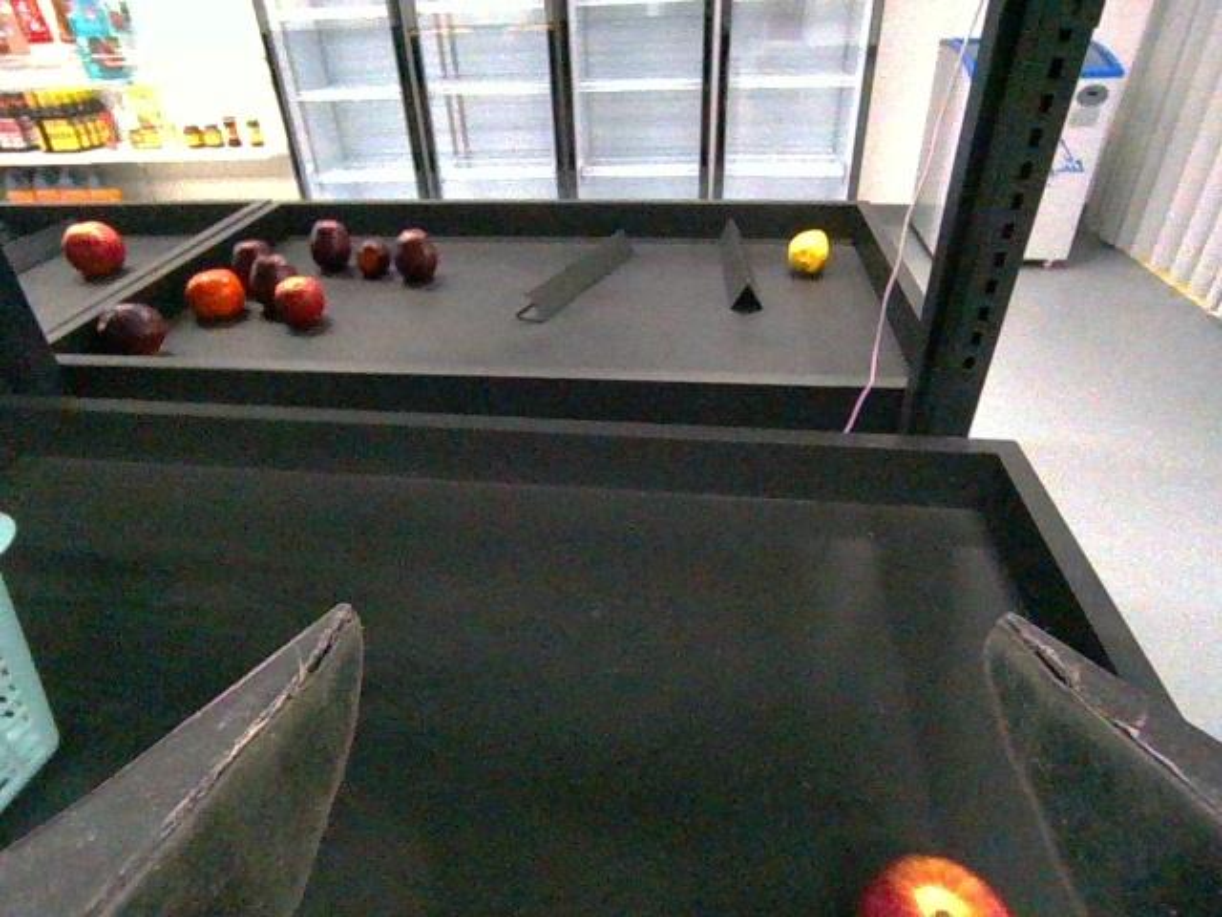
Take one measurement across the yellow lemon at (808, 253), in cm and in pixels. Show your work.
True size ~ 8.0 cm
Endpoints: (808, 230), (808, 277)
Apparent size = 277 - 230 = 47 px
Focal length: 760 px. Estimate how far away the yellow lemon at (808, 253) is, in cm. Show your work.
Depth = focal length * true size / apparent size = 760 * 8.0 / 47 = 129.4 cm
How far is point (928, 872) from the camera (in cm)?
40.5
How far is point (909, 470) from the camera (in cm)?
75.3
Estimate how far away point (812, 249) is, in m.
1.260
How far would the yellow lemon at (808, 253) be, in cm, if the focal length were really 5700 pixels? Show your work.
Depth = focal length * true size / apparent size = 5700 * 8.0 / 47 = 970.2 cm
